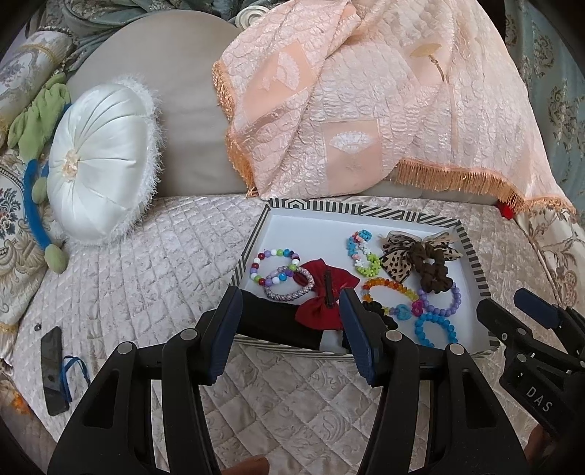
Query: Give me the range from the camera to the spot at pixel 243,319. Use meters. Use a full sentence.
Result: The depth of the spot at pixel 243,319 is 0.212 m.
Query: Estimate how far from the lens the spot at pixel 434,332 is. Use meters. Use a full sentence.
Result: From the viewpoint of this photo, the spot at pixel 434,332 is 0.213 m away.
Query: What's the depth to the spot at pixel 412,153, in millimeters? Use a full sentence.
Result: From where the picture was taken, the spot at pixel 412,153 is about 339 mm away.
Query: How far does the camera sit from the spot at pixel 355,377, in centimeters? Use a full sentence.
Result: The range from the camera to the spot at pixel 355,377 is 19.4 cm.
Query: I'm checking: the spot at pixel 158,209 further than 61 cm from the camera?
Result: no
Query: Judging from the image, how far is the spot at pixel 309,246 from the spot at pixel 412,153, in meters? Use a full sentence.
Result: The 3D distance between the spot at pixel 309,246 and the spot at pixel 412,153 comes to 0.252 m.
